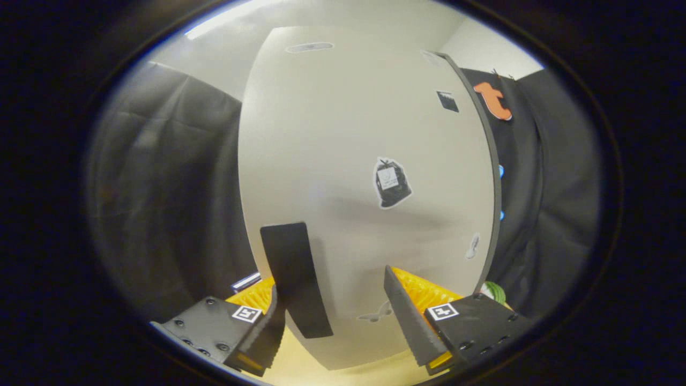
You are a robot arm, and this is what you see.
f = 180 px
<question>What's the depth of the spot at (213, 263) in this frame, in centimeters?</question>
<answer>About 52.7 cm from the camera.</answer>
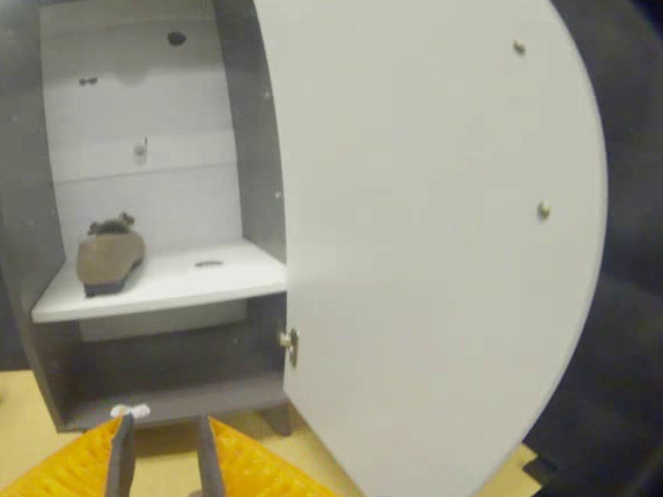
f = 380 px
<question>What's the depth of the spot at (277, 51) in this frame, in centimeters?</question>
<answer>About 38.8 cm from the camera.</answer>
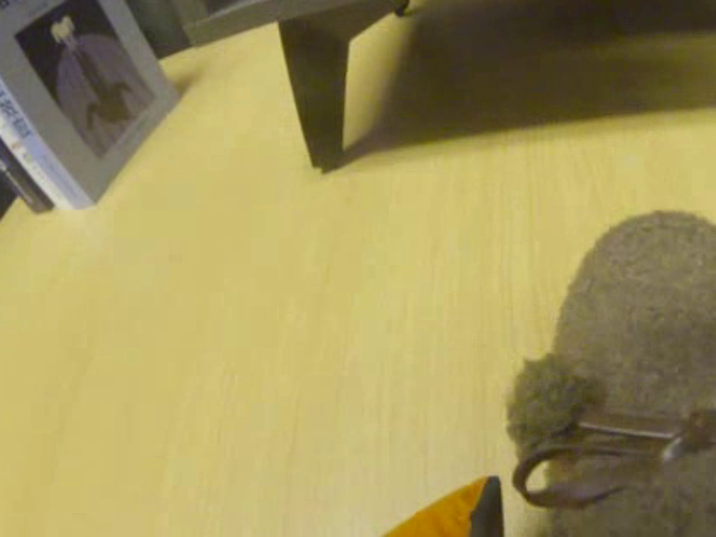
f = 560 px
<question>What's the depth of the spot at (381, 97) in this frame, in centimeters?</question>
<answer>About 36.5 cm from the camera.</answer>
